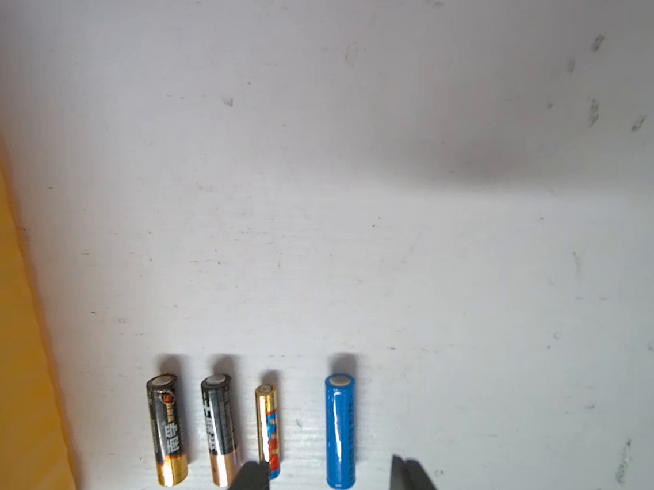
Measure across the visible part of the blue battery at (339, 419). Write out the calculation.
Physical size: about 5.1 cm
Opposite edges: (339, 374), (340, 489)
Size in pixels = sqrt((340 - 339)^2 + (489 - 374)^2) = 115 px
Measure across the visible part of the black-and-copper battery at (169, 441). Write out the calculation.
Physical size: about 5.0 cm
Opposite edges: (161, 375), (175, 484)
Size in pixels = sqrt((175 - 161)^2 + (484 - 375)^2) = 110 px
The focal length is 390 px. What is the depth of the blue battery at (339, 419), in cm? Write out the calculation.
Distance = focal length * physical size / size in pixels = 390 * 5.1 / 115 = 17.3 cm
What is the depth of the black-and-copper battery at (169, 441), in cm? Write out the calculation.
Distance = focal length * physical size / size in pixels = 390 * 5.0 / 110 = 17.7 cm
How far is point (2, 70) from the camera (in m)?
0.172
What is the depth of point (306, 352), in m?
0.181
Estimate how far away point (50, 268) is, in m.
0.185
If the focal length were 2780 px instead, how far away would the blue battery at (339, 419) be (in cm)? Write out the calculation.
Distance = focal length * physical size / size in pixels = 2780 * 5.1 / 115 = 123.3 cm
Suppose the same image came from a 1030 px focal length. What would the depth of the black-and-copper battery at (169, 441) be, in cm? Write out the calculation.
Distance = focal length * physical size / size in pixels = 1030 * 5.0 / 110 = 46.8 cm
